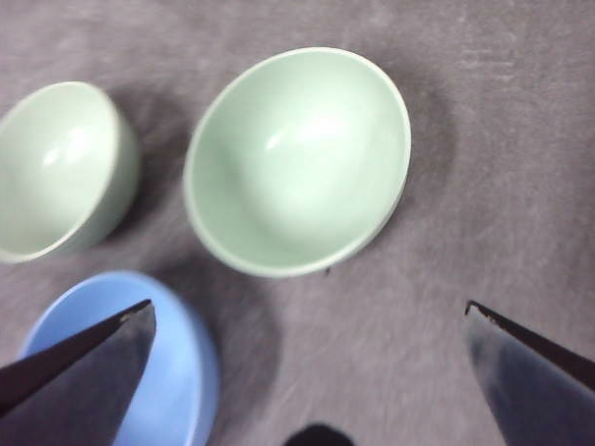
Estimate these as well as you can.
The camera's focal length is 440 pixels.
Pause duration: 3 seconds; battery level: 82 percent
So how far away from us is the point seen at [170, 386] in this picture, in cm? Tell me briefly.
Looks like 29.8 cm.

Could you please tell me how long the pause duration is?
The pause duration is 3 seconds.

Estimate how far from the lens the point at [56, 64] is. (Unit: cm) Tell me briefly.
Somewhere near 44.3 cm.

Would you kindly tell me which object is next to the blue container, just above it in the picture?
The pale green bowl at the left edge is next to it.

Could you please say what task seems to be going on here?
A gripper seems to be positioned over some tableware, perhaps to pick up or move a piece.

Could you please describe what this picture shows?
Two pale green bowls and a blue rounded container sit on a mottled grey surface, with dark gripper fingers reaching in from the lower left and right edges.

